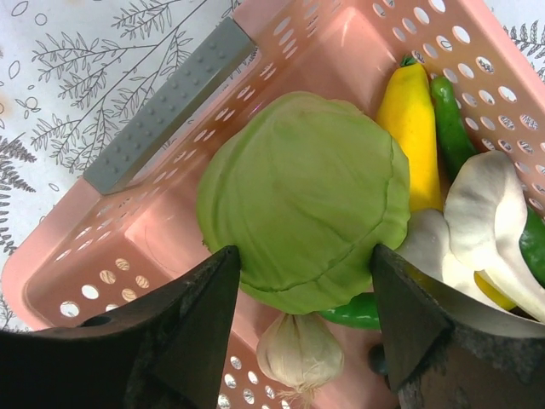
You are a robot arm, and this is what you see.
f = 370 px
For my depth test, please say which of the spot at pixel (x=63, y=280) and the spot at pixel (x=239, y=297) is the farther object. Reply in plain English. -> That would be the spot at pixel (x=239, y=297).
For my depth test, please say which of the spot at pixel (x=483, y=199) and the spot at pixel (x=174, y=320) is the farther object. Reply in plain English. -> That would be the spot at pixel (x=483, y=199).
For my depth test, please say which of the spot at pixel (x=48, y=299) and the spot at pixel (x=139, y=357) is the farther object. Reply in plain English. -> That would be the spot at pixel (x=48, y=299).
